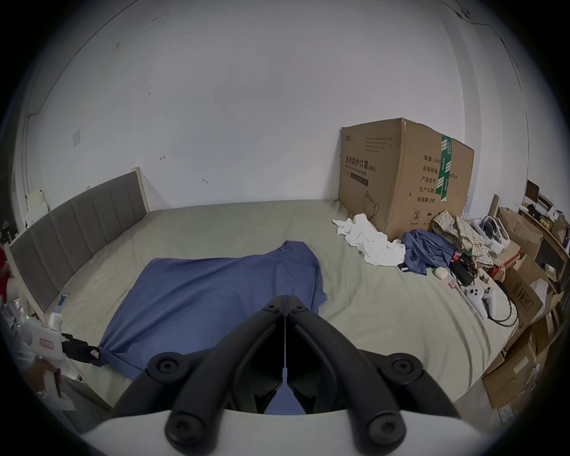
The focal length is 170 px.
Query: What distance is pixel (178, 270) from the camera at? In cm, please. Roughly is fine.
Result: 50
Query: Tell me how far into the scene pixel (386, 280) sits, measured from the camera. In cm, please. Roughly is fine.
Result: 45
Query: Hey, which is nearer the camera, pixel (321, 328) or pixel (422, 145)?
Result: pixel (321, 328)
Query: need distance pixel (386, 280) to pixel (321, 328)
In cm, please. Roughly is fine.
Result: 49
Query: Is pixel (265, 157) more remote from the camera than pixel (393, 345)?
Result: yes
